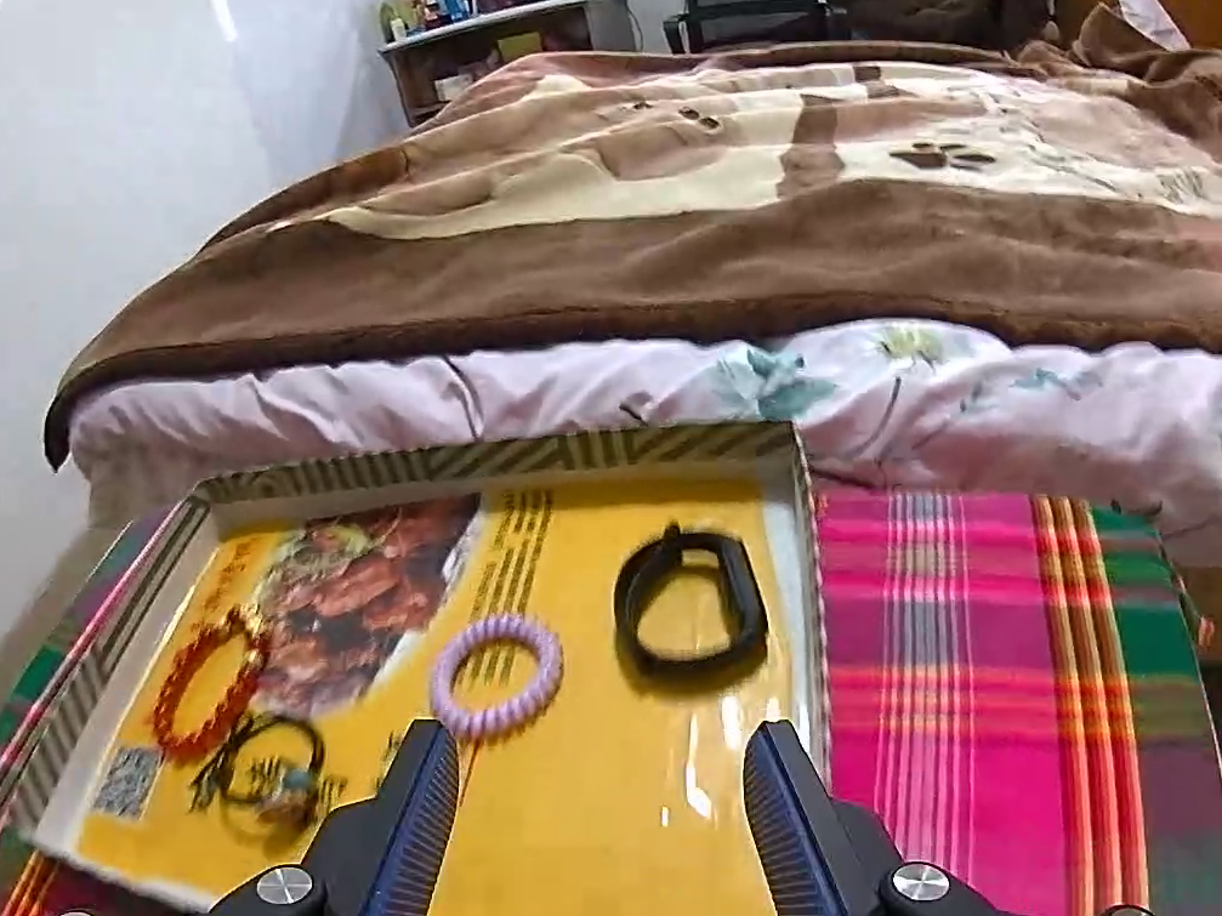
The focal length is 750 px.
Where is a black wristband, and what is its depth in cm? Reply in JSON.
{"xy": [651, 563], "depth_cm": 29.0}
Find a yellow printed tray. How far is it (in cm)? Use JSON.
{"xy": [603, 853], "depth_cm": 22.6}
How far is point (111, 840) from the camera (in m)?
0.261
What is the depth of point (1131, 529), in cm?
26.7
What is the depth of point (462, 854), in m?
0.234
